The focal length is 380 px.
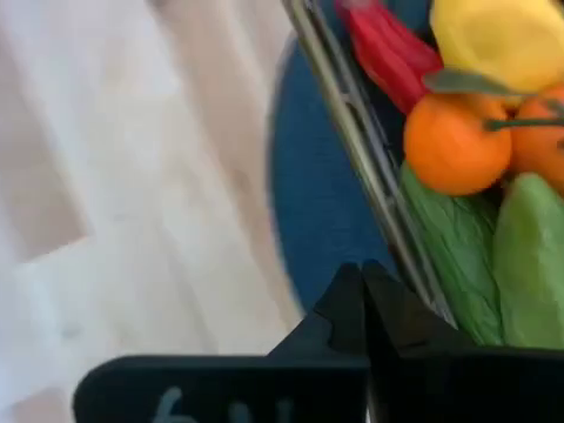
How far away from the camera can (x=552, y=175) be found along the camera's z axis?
5.18 inches

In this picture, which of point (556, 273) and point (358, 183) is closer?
point (556, 273)

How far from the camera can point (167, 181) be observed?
231mm

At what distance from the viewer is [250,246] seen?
0.731ft

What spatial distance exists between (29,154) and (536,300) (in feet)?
0.915

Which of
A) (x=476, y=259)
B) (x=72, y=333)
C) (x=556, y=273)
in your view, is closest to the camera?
(x=556, y=273)

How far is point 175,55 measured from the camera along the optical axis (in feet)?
0.762

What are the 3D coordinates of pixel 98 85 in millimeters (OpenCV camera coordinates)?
(-110, -76, 239)

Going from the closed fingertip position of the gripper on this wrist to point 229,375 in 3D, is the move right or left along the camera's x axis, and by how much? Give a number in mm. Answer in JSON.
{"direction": "left", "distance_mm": 26}

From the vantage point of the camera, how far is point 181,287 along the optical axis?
22.8cm

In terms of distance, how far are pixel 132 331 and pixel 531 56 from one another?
0.244 metres

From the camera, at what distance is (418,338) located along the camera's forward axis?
0.201 ft

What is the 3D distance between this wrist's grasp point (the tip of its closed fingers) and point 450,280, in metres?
0.069

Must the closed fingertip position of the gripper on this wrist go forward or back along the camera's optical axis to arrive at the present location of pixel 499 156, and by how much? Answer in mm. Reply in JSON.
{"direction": "forward", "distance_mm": 27}

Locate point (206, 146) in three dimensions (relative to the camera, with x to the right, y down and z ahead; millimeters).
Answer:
(-44, -38, 228)

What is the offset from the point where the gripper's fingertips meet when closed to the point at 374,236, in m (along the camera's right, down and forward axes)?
(0.031, -0.005, 0.103)

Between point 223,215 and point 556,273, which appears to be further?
point 223,215

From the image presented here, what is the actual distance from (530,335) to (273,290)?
0.131 meters

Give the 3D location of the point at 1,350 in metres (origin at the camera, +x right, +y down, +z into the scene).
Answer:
(-0.168, 0.084, 0.244)

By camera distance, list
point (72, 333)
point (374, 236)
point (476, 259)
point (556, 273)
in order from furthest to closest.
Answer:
point (72, 333) > point (374, 236) > point (476, 259) > point (556, 273)

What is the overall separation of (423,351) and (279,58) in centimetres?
20.1

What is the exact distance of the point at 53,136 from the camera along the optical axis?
0.795 feet

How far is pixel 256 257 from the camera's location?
0.222 meters

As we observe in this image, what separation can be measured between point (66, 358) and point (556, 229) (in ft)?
0.870

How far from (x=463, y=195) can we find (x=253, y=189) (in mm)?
116

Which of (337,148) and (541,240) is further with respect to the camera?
(337,148)

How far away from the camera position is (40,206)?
242mm
